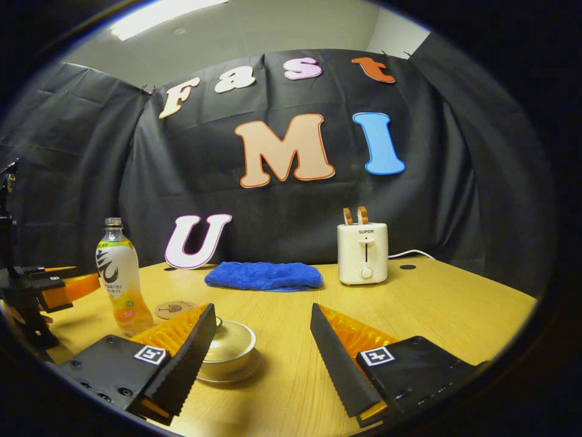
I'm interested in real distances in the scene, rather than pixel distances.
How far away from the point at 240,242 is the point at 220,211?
0.639ft

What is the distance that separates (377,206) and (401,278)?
1.148 ft

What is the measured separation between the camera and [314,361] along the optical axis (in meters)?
0.185

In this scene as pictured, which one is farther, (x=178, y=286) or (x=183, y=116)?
(x=183, y=116)

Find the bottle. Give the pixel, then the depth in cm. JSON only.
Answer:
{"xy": [120, 279], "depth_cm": 17.3}

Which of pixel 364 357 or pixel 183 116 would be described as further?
pixel 183 116

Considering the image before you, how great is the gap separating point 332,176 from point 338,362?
2.543ft

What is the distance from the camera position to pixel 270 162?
82.7 cm

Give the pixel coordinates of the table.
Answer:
[425, 315]

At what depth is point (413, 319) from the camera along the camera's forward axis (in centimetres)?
24.4

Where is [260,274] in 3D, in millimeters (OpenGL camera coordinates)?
(-89, -194, -563)

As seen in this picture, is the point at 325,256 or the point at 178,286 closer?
the point at 178,286

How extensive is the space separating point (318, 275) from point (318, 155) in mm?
556

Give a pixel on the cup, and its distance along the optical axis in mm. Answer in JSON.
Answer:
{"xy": [228, 349], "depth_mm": 140}

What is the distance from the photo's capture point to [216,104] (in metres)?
0.876

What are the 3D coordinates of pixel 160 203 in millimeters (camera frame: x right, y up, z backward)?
(-742, 108, -936)

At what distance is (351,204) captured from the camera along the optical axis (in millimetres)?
768

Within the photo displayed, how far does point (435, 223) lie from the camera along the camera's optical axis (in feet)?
2.069

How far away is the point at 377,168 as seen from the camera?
713 mm

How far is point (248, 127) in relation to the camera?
839mm

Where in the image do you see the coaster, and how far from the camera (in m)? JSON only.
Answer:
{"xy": [174, 309], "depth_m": 0.327}
